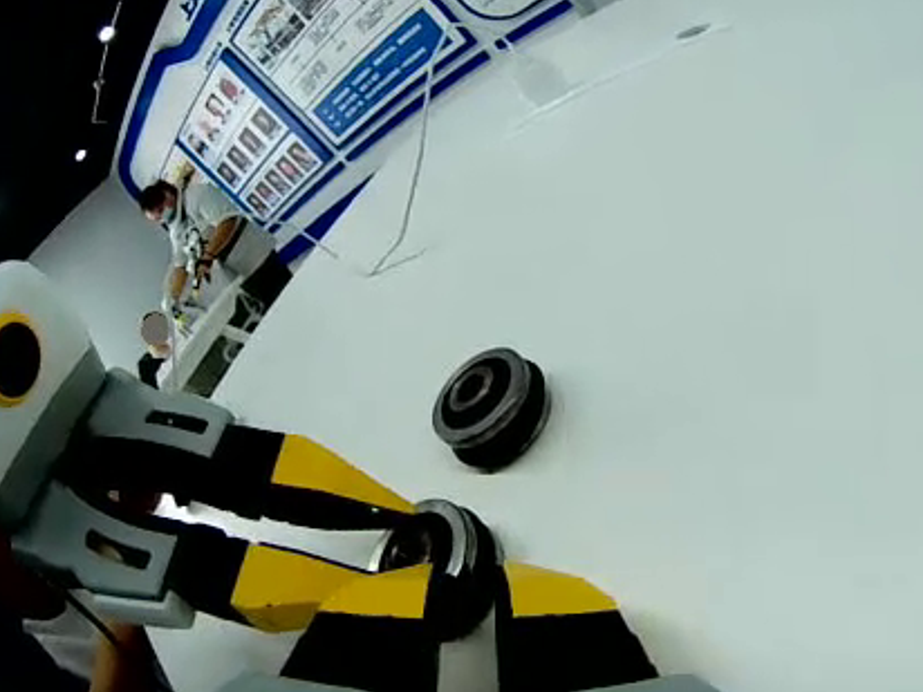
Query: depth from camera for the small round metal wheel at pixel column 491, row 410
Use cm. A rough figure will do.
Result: Depth: 16 cm.
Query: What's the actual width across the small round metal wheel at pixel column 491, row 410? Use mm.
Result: Around 41 mm, I'd say.
